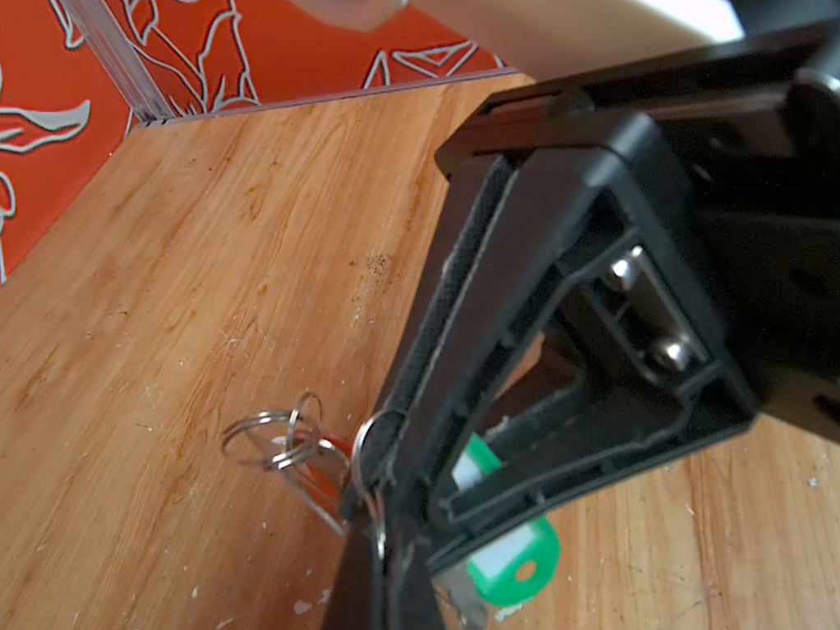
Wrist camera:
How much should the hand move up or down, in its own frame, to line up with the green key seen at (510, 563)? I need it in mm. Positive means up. -29
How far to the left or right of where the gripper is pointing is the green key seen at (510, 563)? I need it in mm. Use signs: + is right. 29
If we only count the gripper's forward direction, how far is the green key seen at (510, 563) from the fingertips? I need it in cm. 1.6
